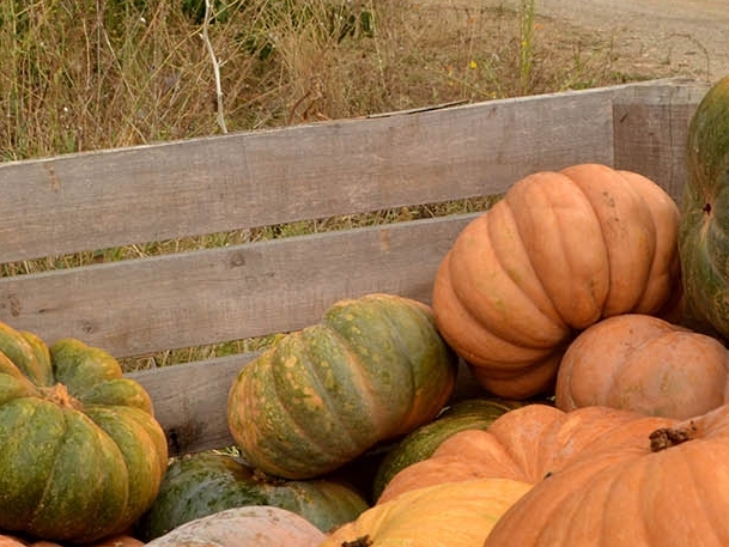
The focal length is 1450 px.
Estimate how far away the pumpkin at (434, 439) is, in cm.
335.5
